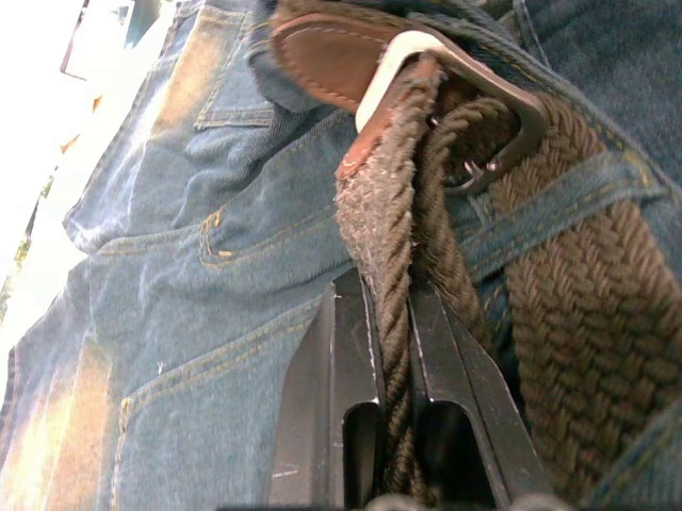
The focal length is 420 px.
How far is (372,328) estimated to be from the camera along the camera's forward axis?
69mm

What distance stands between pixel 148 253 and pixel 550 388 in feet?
0.781

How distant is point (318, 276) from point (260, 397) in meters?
0.051

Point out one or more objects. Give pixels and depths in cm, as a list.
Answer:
- dark brown braided belt [597,318]: 8.4 cm
- small silver frame buckle [469,79]: 8.9 cm

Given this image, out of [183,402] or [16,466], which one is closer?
[183,402]

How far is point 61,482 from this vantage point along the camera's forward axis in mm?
248

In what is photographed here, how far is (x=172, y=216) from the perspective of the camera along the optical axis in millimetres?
256

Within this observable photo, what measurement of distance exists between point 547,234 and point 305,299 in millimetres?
90

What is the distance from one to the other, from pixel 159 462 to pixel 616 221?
202 millimetres

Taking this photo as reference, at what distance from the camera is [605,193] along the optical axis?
0.299 feet

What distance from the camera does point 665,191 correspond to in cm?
9.0

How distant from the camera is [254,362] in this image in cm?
16.6

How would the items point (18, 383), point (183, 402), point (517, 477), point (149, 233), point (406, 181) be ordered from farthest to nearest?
point (18, 383) → point (149, 233) → point (183, 402) → point (406, 181) → point (517, 477)

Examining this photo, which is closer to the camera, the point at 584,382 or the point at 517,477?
the point at 517,477

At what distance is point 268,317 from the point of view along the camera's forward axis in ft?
0.549

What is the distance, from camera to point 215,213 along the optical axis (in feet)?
0.714

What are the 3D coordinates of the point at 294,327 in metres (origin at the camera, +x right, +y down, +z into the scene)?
(-0.017, 0.027, 0.155)

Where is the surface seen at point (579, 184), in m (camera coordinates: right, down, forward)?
(0.050, -0.015, 0.088)
